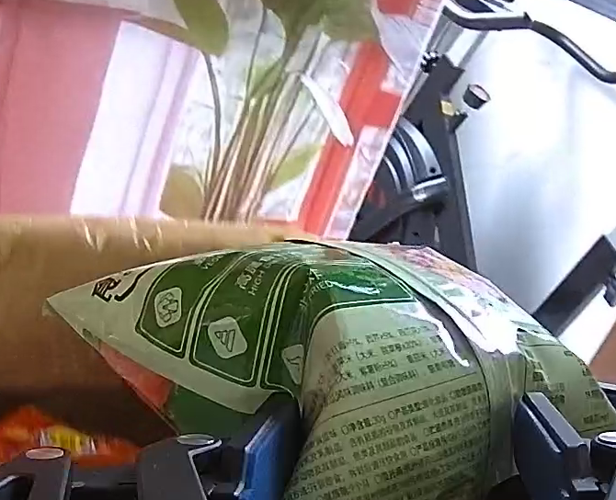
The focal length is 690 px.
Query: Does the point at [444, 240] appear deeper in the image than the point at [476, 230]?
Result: No.
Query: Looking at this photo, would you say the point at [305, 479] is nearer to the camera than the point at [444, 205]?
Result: Yes.
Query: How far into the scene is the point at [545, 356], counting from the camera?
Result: 0.5 feet.
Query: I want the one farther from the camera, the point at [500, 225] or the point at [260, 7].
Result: The point at [500, 225].
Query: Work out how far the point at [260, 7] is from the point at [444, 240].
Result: 3.0 feet.
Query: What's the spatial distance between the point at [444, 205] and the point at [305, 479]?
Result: 4.3 feet.
